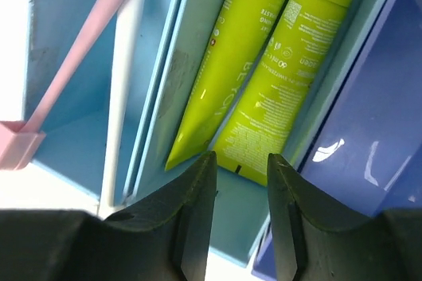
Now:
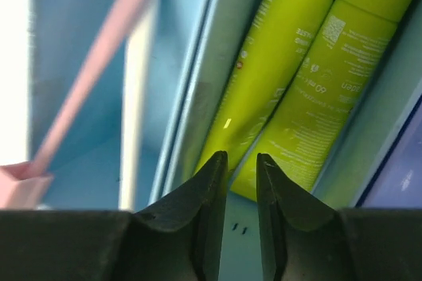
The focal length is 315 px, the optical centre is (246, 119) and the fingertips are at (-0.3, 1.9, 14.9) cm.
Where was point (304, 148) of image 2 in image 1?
[270, 118]
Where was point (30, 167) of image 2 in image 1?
[26, 124]
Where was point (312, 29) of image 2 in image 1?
[274, 11]
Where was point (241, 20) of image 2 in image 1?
[215, 3]
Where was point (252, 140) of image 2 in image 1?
[225, 110]
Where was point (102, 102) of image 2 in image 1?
[92, 75]
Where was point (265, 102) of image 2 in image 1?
[236, 75]
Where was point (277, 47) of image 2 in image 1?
[244, 26]
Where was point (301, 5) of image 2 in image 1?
out of view
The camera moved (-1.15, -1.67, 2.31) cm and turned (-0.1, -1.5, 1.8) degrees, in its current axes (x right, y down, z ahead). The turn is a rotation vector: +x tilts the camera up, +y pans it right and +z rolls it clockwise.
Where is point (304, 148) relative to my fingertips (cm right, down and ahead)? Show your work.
In image 1: (270, 118)
Lens distortion: small
With the camera's turn undone = (270, 118) rotated by (0.1, 1.5, -1.8) degrees = (278, 117)
Parallax in y = 117 - 148 = -31 px
Pixels from centre = 117 - 119 = -2 px
Depth = (focal length * move down - pixels from centre * move ahead) / parallax = (315 * (-1.67) - (-2) * 2.31) / (-31) = (-526.05 - (-4.62)) / (-31) = -521.43 / (-31) = 16.8 cm
Right of the camera = (x - centre x) * depth / focal length = (304 - 246) * 16.8 / 315 = 3.1 cm
Down from the camera = (y - centre y) * depth / focal length = (148 - 119) * 16.8 / 315 = 1.5 cm
From the fingertips = (right, down, depth) - fingertips = (3.1, 1.5, 16.8) - (-0.3, 1.9, 14.9) = (3.4, -0.4, 1.9) cm
Between the fingers? maybe
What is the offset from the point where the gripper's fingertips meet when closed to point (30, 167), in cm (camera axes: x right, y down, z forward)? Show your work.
In image 1: (26, 124)
Lens distortion: small
With the camera's turn undone = (26, 124) rotated by (0.1, 1.5, -1.8) degrees = (38, 130)
Parallax in y = 130 - 167 = -37 px
Pixels from centre = 130 - 119 = 11 px
Depth = (focal length * move down - pixels from centre * move ahead) / parallax = (315 * (-1.67) - 11 * 2.31) / (-37) = (-526.05 - 25.41) / (-37) = -551.46 / (-37) = 14.9 cm
Right of the camera: about -10.4 cm
Down from the camera: about 2.3 cm
From the fingertips = (right, down, depth) - fingertips = (-10.4, 2.3, 14.9) - (-0.3, 1.9, 14.9) = (-10.1, 0.4, 0.0) cm
Between the fingers? no
